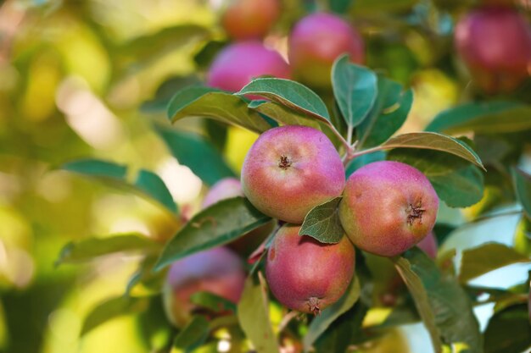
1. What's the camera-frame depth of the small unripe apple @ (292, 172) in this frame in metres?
That's 0.602m.
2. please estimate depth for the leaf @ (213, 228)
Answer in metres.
I'd estimate 0.683m.
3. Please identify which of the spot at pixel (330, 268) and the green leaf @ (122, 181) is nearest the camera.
The spot at pixel (330, 268) is in front.
